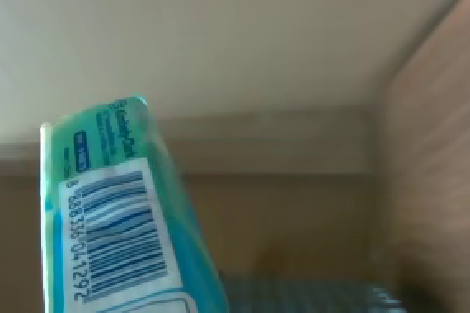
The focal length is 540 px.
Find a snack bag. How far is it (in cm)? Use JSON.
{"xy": [132, 287], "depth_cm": 7.4}
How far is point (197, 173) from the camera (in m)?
0.938
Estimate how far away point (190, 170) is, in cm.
93.6
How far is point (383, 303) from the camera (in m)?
0.561
